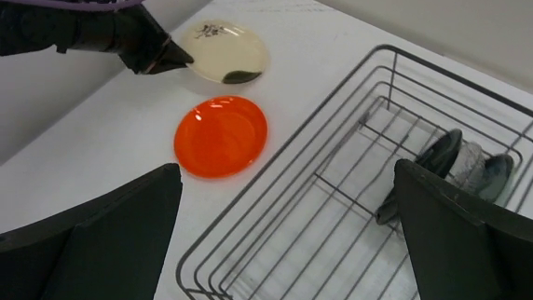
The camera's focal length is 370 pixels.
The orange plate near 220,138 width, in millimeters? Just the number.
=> 150
